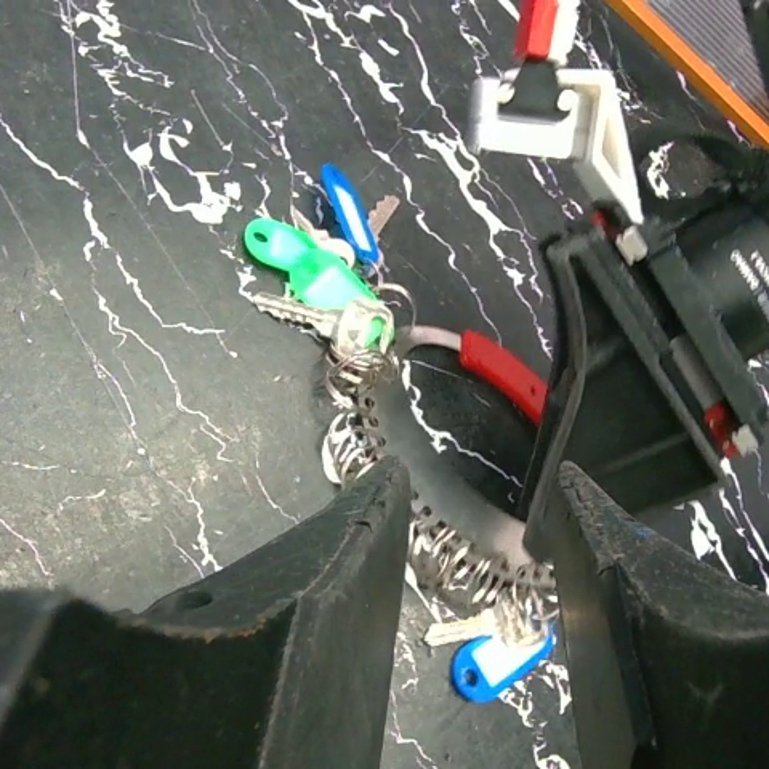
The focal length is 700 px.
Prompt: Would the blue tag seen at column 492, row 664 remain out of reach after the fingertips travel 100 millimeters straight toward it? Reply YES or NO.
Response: YES.

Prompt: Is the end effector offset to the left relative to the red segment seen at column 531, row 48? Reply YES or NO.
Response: YES.

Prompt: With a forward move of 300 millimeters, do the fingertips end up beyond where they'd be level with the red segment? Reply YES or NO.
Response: YES.

